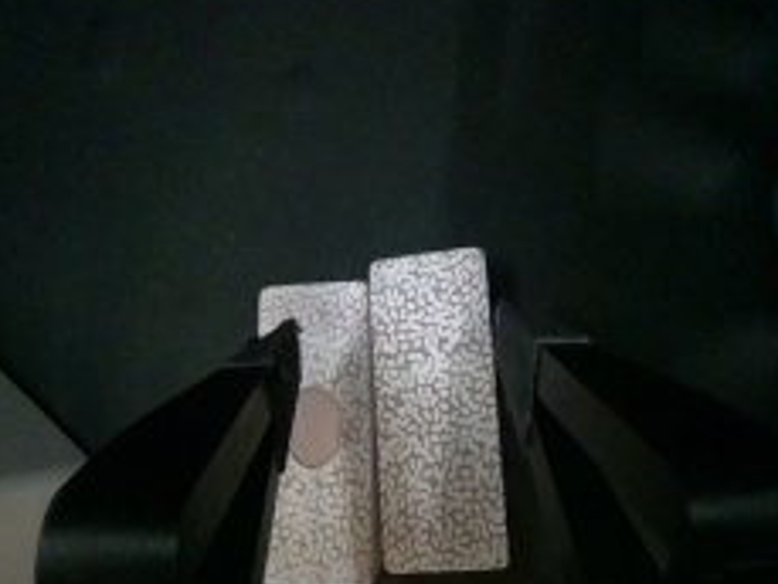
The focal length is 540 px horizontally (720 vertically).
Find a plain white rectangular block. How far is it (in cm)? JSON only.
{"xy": [439, 429], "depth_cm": 15.8}
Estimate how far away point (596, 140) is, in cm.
17.8
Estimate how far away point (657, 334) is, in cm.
16.7
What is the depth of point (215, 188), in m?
0.205
